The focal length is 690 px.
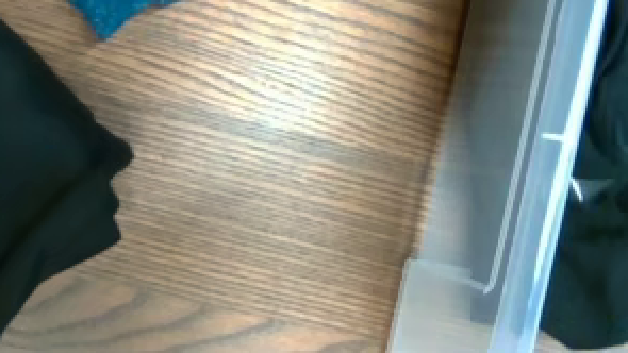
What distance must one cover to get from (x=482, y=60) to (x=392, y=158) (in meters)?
0.065

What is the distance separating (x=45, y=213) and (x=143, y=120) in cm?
6.6

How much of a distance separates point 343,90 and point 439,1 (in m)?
0.064

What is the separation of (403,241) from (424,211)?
18 millimetres

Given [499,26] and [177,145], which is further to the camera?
[177,145]

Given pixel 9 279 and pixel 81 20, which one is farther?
pixel 81 20

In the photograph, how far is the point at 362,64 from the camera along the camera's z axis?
0.337 m

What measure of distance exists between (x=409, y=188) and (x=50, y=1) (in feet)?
0.632

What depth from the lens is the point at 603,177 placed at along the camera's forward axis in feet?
0.956

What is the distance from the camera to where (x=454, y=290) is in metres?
0.289

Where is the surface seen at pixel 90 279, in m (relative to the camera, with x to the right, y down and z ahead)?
(-0.105, 0.049, 0.318)

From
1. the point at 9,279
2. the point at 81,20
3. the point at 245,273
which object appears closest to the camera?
the point at 9,279

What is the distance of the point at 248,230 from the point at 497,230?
128 mm

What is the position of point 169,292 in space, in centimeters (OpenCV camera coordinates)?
(-6.9, 5.5, 32.6)

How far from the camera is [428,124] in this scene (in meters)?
0.346

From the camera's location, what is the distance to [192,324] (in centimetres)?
33.0

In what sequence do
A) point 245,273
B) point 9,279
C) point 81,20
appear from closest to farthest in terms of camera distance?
1. point 9,279
2. point 81,20
3. point 245,273

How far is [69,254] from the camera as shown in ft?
0.939

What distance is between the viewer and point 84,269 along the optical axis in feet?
1.039

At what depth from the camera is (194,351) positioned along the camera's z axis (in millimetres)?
331

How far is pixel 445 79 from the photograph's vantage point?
1.136 feet

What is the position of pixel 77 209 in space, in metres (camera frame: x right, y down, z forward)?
(-0.099, 0.014, 0.281)

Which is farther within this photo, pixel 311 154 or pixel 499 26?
pixel 311 154
